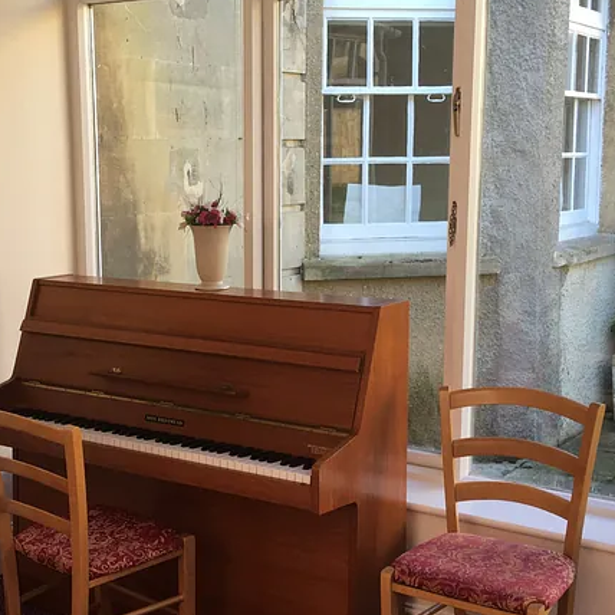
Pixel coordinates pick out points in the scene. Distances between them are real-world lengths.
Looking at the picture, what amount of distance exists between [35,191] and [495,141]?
5.83 ft

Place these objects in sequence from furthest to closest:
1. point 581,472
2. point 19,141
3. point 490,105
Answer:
point 19,141 → point 490,105 → point 581,472

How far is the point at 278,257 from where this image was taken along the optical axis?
3.62 meters

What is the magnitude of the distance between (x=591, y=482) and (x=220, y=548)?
112 centimetres

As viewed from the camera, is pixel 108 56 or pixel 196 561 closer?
pixel 196 561

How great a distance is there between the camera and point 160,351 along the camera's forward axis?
3039 millimetres

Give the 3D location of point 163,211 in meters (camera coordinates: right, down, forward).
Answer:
(-0.58, -0.38, 3.97)

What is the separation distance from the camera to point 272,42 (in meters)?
3.53

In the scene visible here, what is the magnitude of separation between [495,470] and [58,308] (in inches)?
61.5

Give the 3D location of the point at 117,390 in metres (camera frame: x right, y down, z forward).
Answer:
(-0.60, 0.26, 3.09)

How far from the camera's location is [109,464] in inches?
113

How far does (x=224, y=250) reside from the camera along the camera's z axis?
3.21 m

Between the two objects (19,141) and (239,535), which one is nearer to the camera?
(239,535)

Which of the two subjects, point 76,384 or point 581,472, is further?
point 76,384

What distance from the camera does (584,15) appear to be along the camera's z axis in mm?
2992

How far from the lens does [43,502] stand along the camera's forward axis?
11.0ft

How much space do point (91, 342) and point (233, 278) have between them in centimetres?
77

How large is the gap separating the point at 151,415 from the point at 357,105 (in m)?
1.29

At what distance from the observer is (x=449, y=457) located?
2857 mm

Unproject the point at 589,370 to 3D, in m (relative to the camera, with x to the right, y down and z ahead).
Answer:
(0.87, 0.19, 3.08)

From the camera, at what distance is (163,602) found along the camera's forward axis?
9.07ft

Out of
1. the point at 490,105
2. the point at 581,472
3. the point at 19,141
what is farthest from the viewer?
the point at 19,141

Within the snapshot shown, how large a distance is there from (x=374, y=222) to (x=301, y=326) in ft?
2.46
